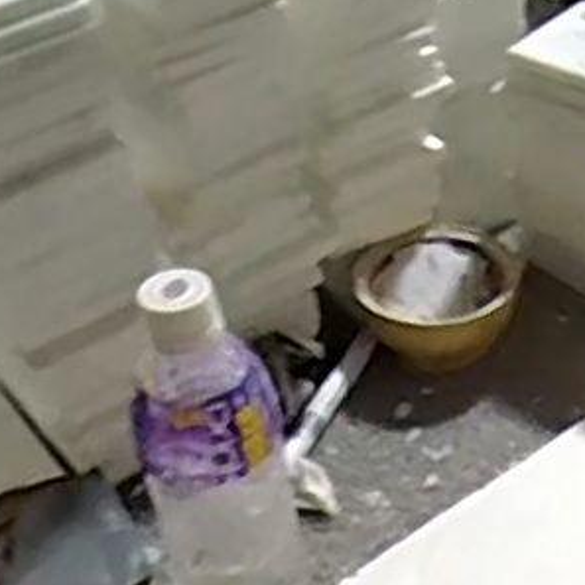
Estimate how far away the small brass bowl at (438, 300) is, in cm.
76.2
